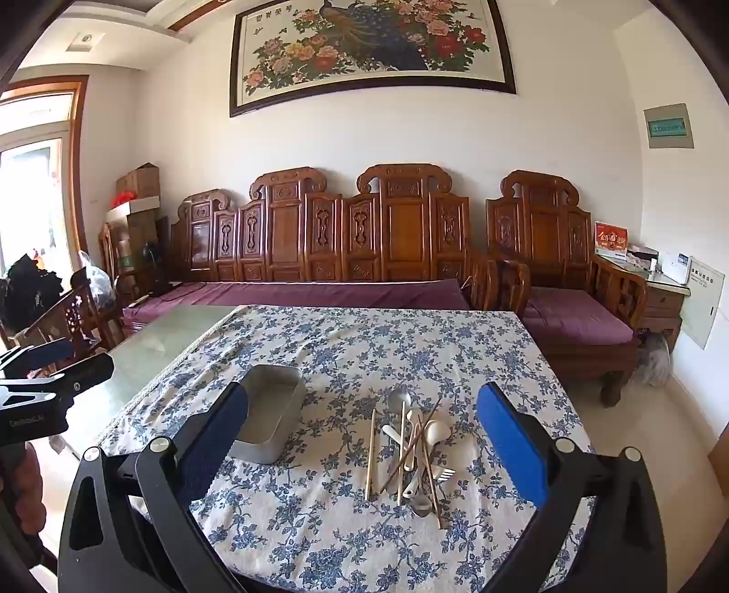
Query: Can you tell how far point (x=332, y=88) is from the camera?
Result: 127.9 cm.
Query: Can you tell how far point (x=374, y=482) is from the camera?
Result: 35.7 cm.
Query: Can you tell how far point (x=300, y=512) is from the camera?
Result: 30.8 cm.
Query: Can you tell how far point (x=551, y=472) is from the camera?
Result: 5.6 cm.
